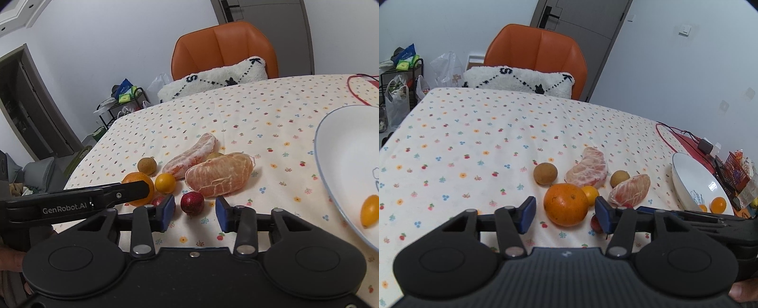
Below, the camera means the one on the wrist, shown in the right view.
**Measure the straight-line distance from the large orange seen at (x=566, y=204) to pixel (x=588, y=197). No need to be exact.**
4 centimeters

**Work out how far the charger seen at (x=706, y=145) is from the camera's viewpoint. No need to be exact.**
55 centimeters

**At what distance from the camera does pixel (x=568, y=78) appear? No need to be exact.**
74 centimeters

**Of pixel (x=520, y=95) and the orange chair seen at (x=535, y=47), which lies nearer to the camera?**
Pixel (x=520, y=95)

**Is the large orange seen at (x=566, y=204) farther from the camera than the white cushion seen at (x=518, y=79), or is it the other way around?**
The white cushion

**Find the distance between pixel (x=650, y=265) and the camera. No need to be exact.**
5 centimeters

